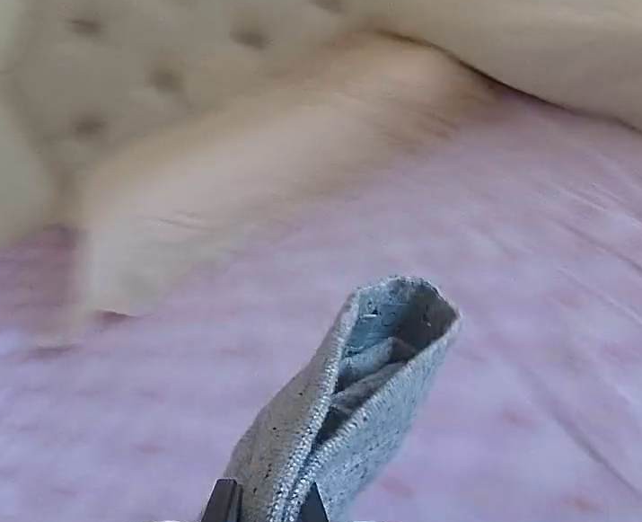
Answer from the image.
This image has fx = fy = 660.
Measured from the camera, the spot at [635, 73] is 606 millimetres away.
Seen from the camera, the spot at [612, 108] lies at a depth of 648 millimetres.
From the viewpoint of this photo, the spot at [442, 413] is 416 millimetres away.
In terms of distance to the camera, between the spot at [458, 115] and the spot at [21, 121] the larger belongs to the spot at [21, 121].
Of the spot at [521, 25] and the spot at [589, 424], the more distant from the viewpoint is the spot at [521, 25].
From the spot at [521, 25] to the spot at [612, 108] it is 167 millimetres.
